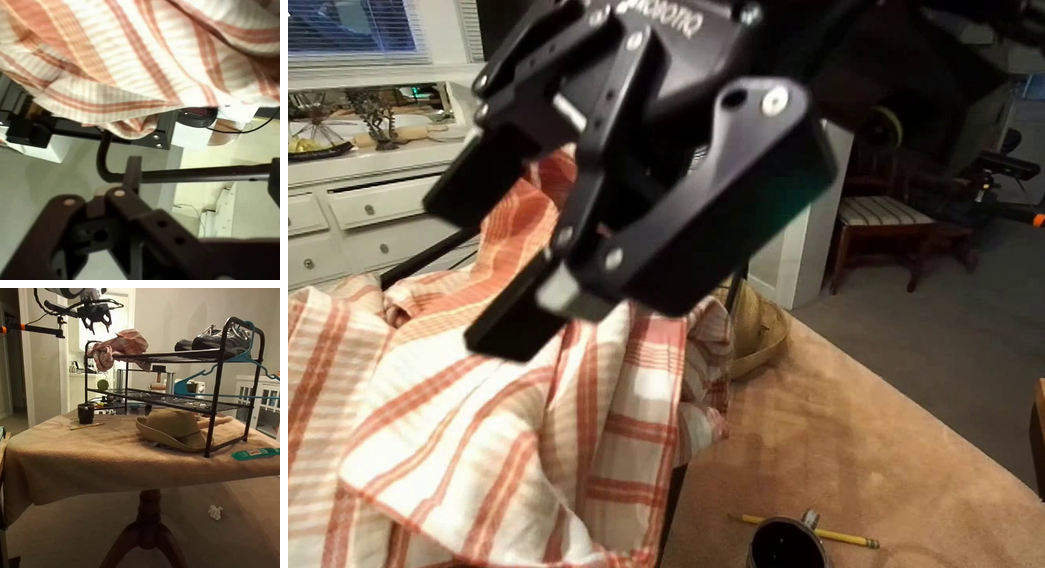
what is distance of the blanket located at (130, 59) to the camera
204 millimetres, roughly.

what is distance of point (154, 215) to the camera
98 millimetres, roughly.

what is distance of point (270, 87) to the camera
168 millimetres, roughly.

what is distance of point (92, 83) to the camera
242 millimetres, roughly.

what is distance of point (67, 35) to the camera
200 millimetres, roughly.

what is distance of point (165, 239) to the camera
86 millimetres, roughly.

